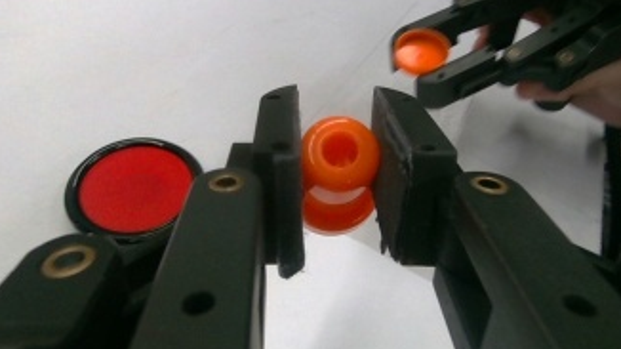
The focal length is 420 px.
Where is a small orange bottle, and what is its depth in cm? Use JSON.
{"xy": [338, 143], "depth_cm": 10.3}
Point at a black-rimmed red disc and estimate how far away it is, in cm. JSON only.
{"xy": [130, 180], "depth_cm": 21.5}
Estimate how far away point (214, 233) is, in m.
0.064
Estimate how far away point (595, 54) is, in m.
0.188
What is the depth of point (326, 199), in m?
0.105
